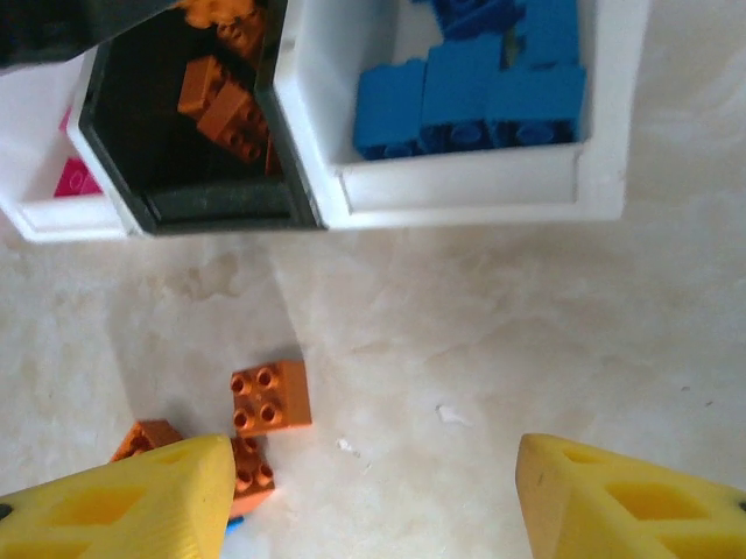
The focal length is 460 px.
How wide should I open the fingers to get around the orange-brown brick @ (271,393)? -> The orange-brown brick @ (271,393): about 35 mm.
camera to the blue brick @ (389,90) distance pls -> The camera is 204 mm from the blue brick @ (389,90).
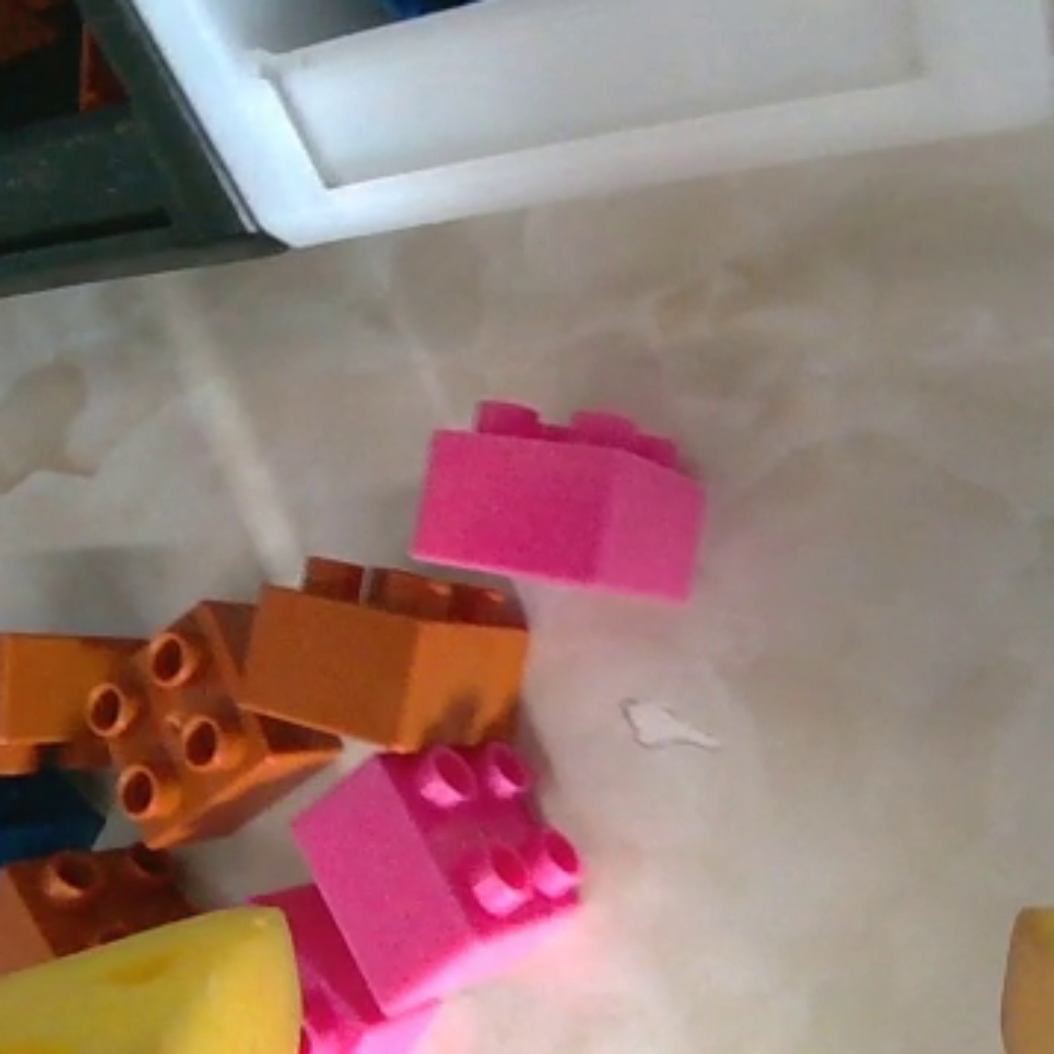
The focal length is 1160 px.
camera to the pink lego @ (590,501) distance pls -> The camera is 156 mm from the pink lego @ (590,501).
